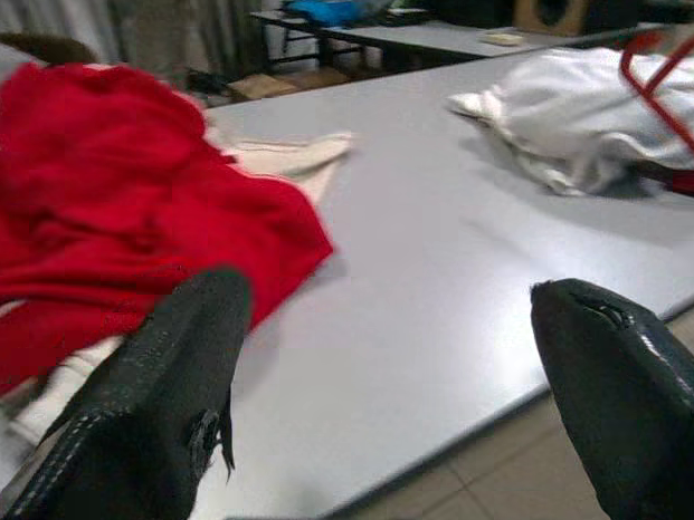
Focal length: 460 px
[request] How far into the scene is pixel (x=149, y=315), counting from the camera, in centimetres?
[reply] The camera sees pixel (x=149, y=315) at a depth of 7.4cm.
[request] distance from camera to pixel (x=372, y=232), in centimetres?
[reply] Looking through the camera, pixel (x=372, y=232) is about 39.0cm away.
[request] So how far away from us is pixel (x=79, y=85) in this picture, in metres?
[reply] Pixel (x=79, y=85) has a depth from the camera of 0.371m.
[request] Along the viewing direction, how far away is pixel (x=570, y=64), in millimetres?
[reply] Along the camera's viewing axis, pixel (x=570, y=64) is 465mm out.
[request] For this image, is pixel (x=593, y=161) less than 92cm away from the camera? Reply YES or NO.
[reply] YES
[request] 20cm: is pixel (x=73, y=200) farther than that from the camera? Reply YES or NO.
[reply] YES
